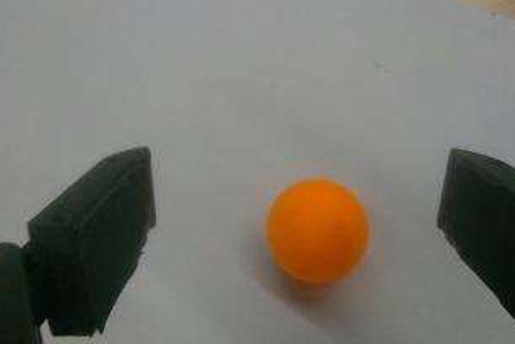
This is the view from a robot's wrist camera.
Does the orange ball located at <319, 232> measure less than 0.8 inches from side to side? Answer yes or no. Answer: No
